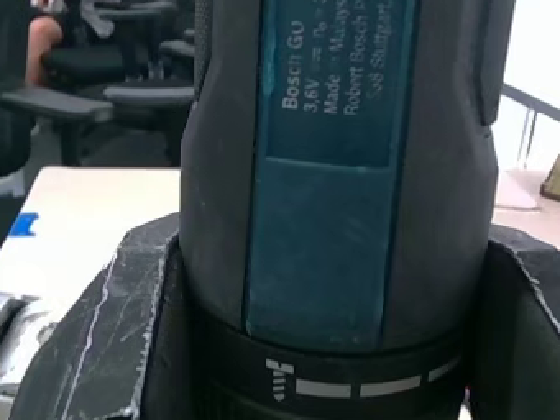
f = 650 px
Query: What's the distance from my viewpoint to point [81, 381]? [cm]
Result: It's about 6.0 cm away.
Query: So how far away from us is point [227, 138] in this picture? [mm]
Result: Point [227, 138] sits about 66 mm away.
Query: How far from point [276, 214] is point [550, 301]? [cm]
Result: They're about 3.0 cm apart.
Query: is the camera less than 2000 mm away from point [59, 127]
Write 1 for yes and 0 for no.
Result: 1
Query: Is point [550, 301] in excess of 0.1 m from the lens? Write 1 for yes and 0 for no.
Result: 0
